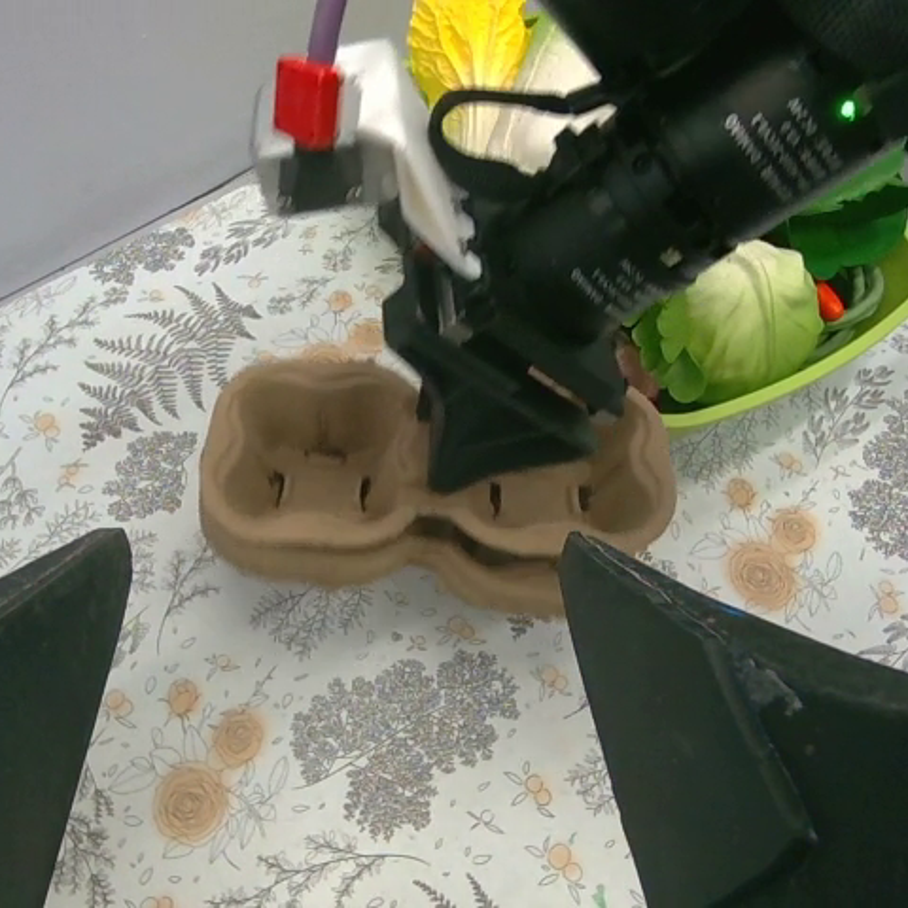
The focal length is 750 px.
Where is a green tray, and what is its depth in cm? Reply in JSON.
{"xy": [907, 269], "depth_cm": 48.0}
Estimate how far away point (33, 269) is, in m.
0.557
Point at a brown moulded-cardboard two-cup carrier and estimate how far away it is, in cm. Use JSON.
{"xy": [314, 496], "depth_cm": 38.6}
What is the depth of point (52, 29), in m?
0.446
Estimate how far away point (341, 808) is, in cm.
39.8
